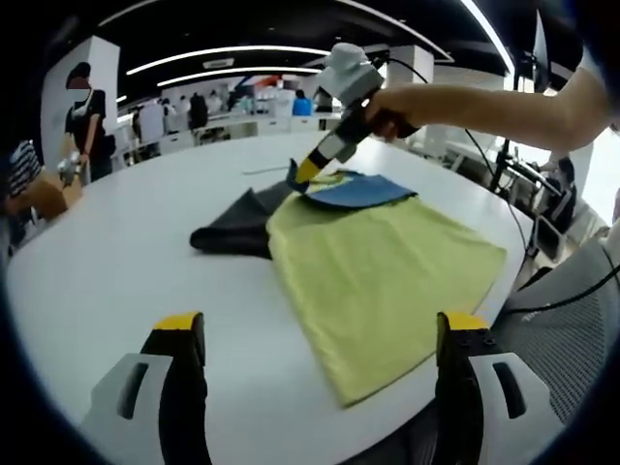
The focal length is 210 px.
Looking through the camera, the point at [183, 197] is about 0.394 m away.
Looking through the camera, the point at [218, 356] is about 0.151 m away.
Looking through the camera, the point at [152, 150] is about 1.703 m away.
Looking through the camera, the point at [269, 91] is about 4.857 m away.
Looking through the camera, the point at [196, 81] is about 4.000 m away.
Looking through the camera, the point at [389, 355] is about 0.154 m away.
